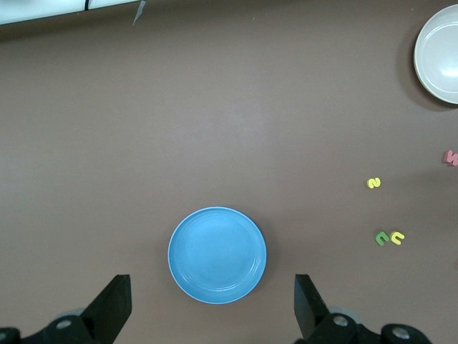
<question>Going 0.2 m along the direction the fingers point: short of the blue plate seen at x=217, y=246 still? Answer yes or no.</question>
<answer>Yes.</answer>
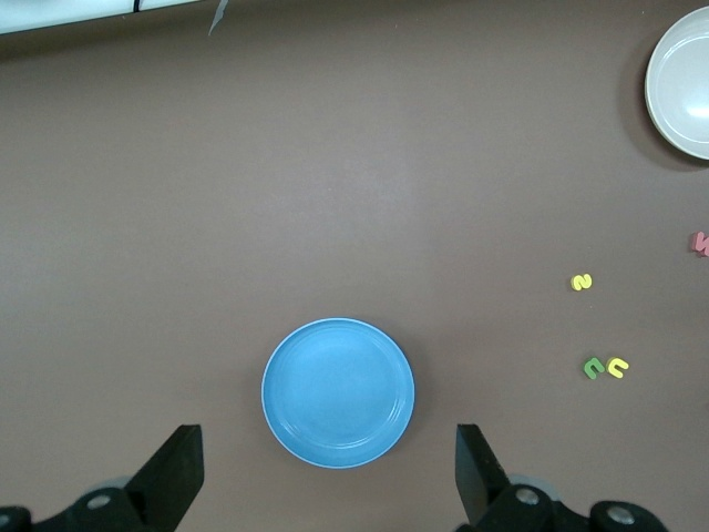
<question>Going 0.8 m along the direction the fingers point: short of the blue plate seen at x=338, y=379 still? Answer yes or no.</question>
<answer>No.</answer>
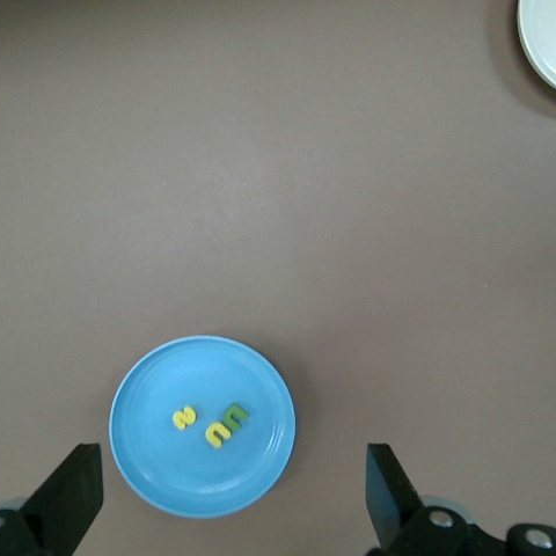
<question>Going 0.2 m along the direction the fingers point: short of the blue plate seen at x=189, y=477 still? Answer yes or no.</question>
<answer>Yes.</answer>
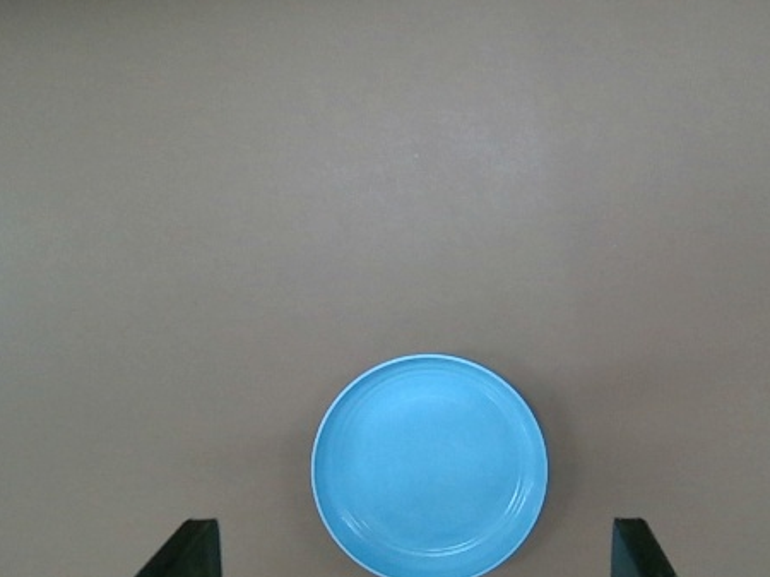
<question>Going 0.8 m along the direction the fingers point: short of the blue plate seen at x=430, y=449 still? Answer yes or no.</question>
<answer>No.</answer>
